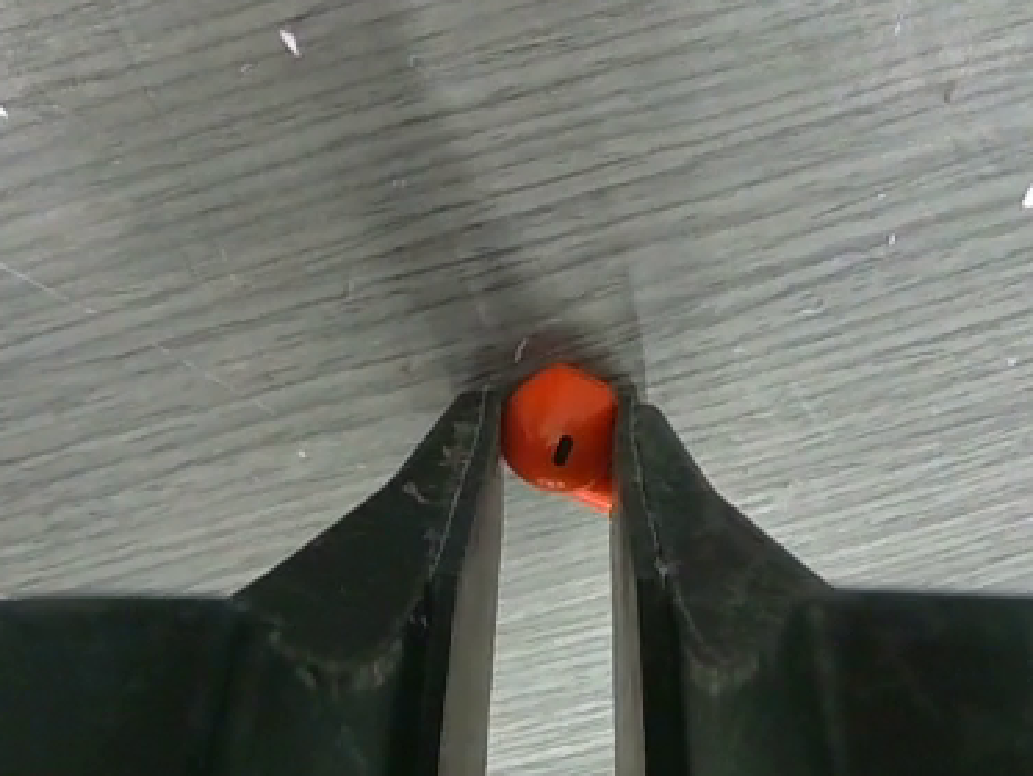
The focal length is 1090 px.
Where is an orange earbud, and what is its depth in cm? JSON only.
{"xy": [558, 422], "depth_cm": 13.9}
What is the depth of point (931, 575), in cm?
17.4
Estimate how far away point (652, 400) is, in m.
0.15
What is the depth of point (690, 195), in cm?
13.6
